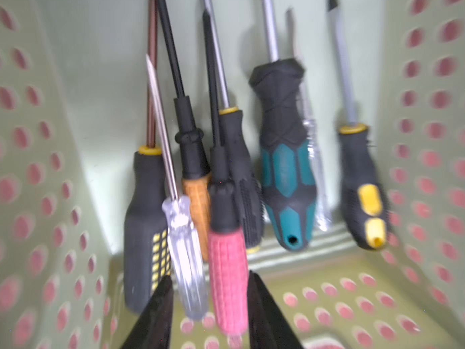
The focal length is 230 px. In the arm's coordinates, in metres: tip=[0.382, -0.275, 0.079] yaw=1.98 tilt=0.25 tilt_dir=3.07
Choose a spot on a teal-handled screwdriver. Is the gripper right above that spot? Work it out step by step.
Teal-handled screwdriver: pixel (289, 192)
Going straight down, the gripper lands at: (202, 225)
Error right in the image ≈ 0.049 m
Error up in the image ≈ 0.021 m
Image right, in the arm's axes = (cos(yaw), sin(yaw)) = (cos(1.98), sin(1.98)) = (-0.398, 0.917)
Image up, in the arm's axes = (-sin(yaw), cos(yaw)) = (-0.917, -0.398)
Move = error right × image right + error up × image up = 0.049 × (-0.398, 0.917) + 0.021 × (-0.917, -0.398) = (-0.039, 0.037) m
New position = tip + move = (0.382, -0.275) + (-0.039, 0.037) = (0.343, -0.238) m
Length of the move = √((-0.039)² + 0.037²) = 0.054 m
Lined up (within 0.02 m)? 0.054 ≥ 0.02, so no
